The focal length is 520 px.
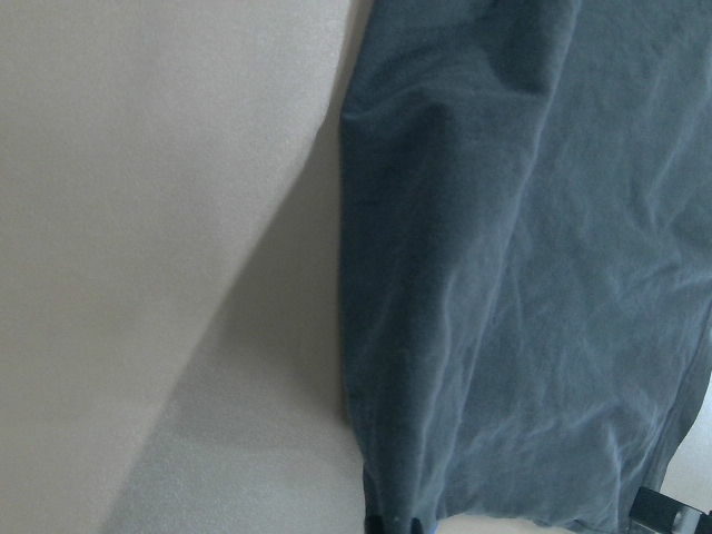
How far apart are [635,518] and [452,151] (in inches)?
12.11

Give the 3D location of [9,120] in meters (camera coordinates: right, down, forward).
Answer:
(-0.091, -0.039, 0.134)

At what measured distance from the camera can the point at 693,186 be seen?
0.323 meters

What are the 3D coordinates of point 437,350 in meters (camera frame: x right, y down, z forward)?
(0.025, 0.025, 0.159)

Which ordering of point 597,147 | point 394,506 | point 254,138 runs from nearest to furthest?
1. point 394,506
2. point 254,138
3. point 597,147

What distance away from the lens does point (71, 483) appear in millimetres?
156

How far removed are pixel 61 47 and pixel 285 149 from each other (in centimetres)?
7.0

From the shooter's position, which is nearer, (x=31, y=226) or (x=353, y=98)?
(x=31, y=226)

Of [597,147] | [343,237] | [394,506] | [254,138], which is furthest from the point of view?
[597,147]

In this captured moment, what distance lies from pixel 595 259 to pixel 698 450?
23.7 centimetres

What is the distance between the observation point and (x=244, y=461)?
0.187 meters

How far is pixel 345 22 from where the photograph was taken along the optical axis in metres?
0.182

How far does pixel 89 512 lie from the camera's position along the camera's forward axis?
160 mm

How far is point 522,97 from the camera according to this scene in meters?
0.203

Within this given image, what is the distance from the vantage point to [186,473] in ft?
0.577

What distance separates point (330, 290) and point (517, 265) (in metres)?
0.099

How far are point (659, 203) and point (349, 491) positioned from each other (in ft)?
0.786

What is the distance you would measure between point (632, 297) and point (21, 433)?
0.301m

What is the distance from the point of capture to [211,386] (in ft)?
0.578

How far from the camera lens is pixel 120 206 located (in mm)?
152

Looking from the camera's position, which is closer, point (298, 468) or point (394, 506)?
point (394, 506)

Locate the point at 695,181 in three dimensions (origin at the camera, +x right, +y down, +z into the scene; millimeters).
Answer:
(213, -55, 323)

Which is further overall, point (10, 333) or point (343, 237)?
point (343, 237)
